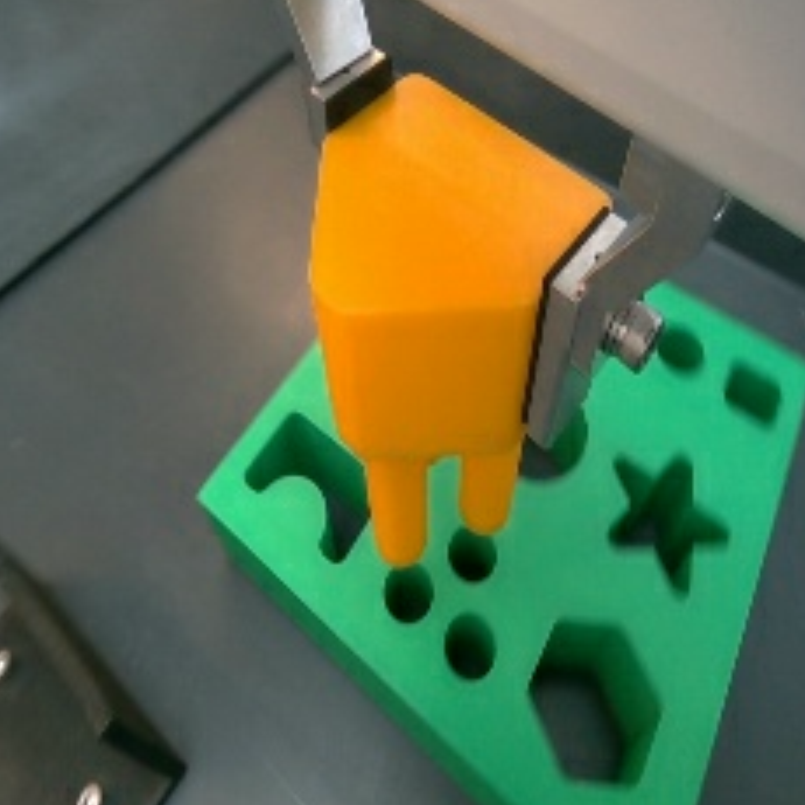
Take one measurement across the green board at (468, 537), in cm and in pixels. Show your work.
Actual span ≈ 24.4 cm
Edges: (219, 469), (748, 615)
Span in the image = √((748 − 219)² + (615 − 469)²) = 549 px
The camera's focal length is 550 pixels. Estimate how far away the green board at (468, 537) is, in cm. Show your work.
Distance = focal length × actual span / span in the image = 550 × 24.4 / 549 = 24.4 cm
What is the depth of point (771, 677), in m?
0.27
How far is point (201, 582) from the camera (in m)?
0.29
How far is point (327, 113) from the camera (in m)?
0.13
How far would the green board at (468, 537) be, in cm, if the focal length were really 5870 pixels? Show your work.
Distance = focal length × actual span / span in the image = 5870 × 24.4 / 549 = 260.9 cm
